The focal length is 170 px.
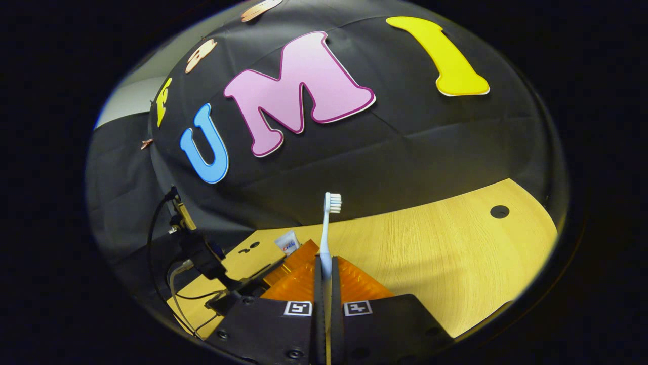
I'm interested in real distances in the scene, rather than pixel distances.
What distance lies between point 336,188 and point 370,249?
19.4 cm

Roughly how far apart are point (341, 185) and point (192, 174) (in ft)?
2.282

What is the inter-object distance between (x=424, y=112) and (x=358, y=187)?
256mm

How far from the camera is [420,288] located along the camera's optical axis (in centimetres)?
17.8

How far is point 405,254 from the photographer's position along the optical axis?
0.880 ft

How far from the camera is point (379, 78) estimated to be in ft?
0.786

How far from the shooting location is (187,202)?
2.355 ft

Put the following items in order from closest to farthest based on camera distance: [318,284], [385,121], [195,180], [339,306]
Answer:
[339,306]
[318,284]
[385,121]
[195,180]

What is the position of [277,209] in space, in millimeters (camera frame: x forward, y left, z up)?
(554, 168, -92)

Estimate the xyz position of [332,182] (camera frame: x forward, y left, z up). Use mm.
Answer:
(413, -19, 13)

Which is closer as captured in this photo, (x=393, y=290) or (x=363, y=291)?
(x=363, y=291)

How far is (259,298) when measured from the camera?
0.063 metres

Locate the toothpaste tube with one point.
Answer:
(288, 244)

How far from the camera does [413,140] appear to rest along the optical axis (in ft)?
0.949

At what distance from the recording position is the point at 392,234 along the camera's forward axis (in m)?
0.346

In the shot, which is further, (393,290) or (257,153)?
(257,153)

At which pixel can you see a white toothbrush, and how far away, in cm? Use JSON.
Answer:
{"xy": [325, 242], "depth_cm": 14.5}

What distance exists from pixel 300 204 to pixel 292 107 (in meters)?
0.317

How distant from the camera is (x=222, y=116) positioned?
1.246 feet
